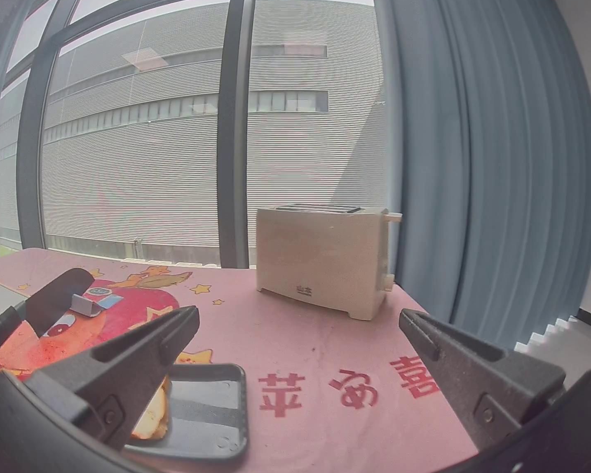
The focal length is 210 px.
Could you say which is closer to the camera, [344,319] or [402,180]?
[344,319]

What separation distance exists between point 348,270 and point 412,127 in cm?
50.3

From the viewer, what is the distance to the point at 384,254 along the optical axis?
0.299 metres

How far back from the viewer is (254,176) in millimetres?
845

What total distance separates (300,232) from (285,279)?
0.085 m

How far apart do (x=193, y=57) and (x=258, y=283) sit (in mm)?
997

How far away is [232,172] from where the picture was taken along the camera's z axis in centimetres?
70.5

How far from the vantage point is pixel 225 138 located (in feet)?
2.229

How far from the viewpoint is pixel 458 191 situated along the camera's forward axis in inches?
20.96

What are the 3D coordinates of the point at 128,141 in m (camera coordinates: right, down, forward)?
(-0.821, -0.435, 0.822)

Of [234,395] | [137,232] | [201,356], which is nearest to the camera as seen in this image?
[234,395]

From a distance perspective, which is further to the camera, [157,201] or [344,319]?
[157,201]

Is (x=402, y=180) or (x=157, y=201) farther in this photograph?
(x=157, y=201)

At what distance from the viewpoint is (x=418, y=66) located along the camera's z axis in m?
0.464

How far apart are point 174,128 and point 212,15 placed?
1.903ft

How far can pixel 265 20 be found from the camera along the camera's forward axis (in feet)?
2.170

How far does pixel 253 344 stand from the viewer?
260 mm

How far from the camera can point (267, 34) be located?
2.240 ft

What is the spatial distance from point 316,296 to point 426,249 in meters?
0.436

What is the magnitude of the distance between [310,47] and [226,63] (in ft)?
1.216

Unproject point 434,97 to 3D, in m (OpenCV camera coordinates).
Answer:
(0.404, -0.388, 0.470)

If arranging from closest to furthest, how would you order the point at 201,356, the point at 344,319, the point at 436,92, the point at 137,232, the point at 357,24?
the point at 201,356 < the point at 344,319 < the point at 436,92 < the point at 357,24 < the point at 137,232

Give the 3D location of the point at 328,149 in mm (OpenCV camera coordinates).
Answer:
(135, -350, 823)
